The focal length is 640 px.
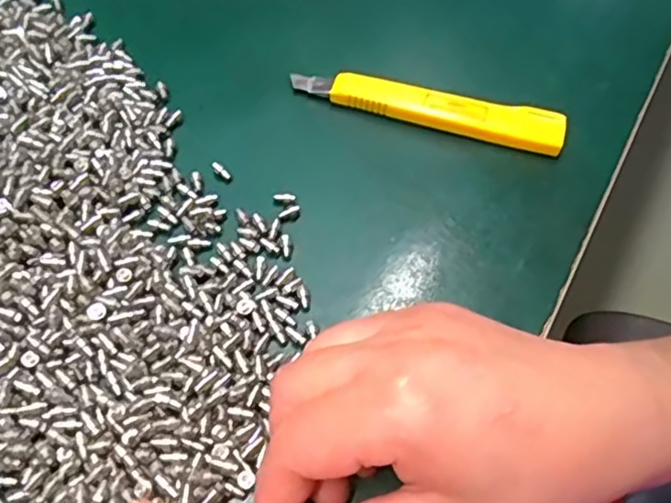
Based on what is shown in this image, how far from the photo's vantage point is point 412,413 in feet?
0.61

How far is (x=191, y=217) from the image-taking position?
286 mm

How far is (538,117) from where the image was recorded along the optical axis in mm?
304

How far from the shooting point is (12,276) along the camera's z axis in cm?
25.8

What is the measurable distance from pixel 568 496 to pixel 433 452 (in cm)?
4.6

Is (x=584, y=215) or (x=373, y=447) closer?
(x=373, y=447)

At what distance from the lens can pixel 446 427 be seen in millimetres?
186

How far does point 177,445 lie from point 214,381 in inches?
0.99

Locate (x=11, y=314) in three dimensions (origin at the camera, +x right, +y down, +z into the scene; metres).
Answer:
(-0.124, 0.024, 0.257)

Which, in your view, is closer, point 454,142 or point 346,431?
point 346,431

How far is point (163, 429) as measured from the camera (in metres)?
0.24

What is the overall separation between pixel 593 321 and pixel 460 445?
0.952 ft

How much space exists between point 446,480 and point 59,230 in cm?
18.4

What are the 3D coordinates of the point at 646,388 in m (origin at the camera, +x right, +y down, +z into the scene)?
(0.104, 0.046, 0.210)

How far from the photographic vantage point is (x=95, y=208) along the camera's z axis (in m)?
0.28

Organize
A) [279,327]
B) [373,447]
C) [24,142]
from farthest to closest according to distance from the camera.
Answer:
[24,142]
[279,327]
[373,447]

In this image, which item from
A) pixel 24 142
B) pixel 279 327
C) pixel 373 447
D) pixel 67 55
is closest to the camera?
pixel 373 447

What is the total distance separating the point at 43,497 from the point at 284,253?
0.12 m

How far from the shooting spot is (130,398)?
245mm

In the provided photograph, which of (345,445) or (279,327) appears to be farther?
(279,327)

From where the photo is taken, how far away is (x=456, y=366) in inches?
7.64

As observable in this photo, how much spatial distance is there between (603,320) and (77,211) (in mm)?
335

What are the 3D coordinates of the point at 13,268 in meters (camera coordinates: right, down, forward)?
(-0.126, 0.007, 0.262)
